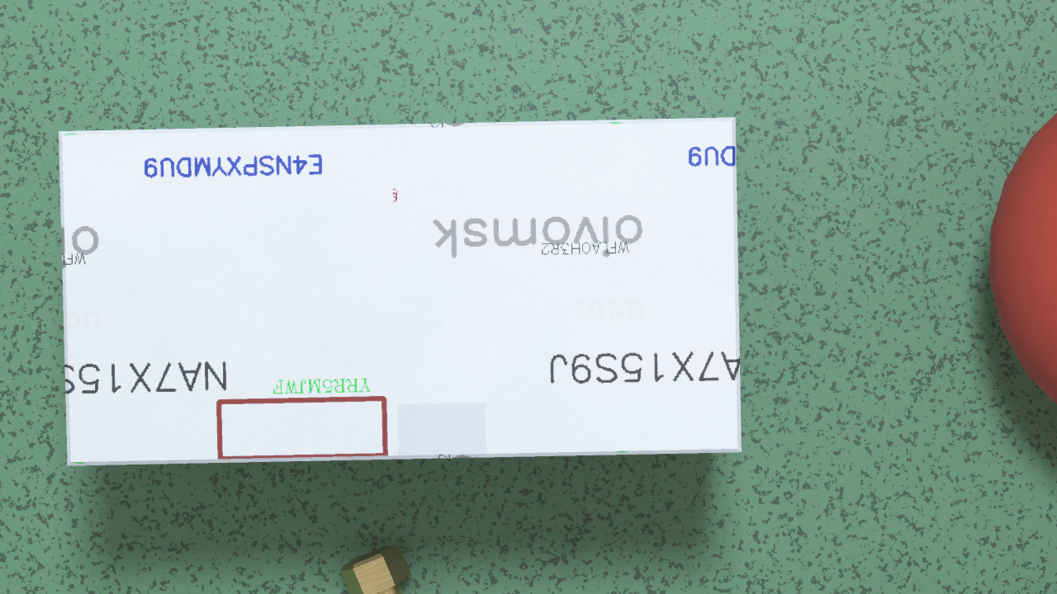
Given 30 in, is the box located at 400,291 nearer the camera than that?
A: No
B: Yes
B: Yes
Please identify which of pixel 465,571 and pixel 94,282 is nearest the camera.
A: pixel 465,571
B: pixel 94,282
B: pixel 94,282
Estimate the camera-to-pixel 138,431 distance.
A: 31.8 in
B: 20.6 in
B: 20.6 in
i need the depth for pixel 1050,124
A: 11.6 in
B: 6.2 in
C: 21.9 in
C: 21.9 in
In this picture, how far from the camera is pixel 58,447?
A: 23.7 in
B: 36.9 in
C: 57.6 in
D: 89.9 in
A: 23.7 in
